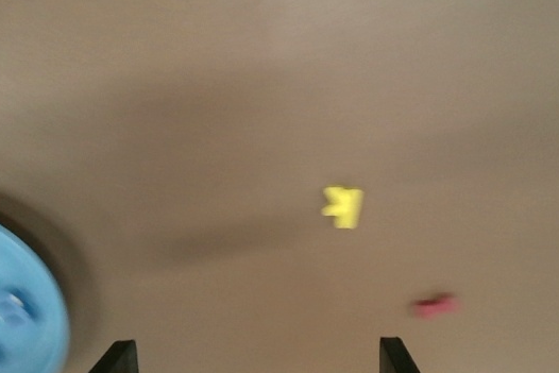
Q: How far does the blue plate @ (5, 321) sit to either side of the jaws, in cm? Tell me briefly.
A: Roughly 22.1 cm left for the blue plate.
Q: From the camera, how far is the blue plate, in cm? Tell me briefly.
A: Around 33.9 cm.
